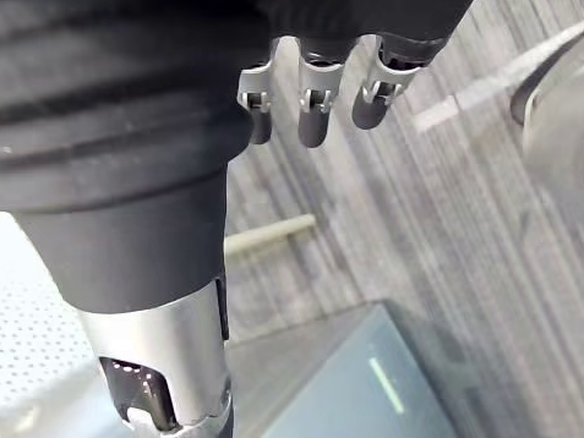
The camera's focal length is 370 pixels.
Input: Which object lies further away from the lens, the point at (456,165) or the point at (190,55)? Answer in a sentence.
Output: Of the point at (456,165) and the point at (190,55), the more remote from the camera is the point at (456,165).
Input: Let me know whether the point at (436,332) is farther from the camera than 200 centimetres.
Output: no
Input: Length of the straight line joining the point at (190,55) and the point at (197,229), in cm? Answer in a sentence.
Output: In the real scene, the point at (190,55) and the point at (197,229) are separated by 2.7 centimetres, point to point.
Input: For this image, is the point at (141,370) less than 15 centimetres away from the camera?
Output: yes
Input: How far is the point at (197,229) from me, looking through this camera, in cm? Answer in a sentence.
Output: The z-distance from the camera to the point at (197,229) is 6.2 centimetres.
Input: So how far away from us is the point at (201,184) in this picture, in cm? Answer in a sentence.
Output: In this image, the depth of the point at (201,184) is roughly 6.0 centimetres.
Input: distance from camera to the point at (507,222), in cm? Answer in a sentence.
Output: The camera's distance to the point at (507,222) comes out to 59.0 centimetres.
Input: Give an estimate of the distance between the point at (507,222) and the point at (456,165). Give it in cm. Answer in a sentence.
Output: The point at (507,222) and the point at (456,165) are 11.3 centimetres apart.
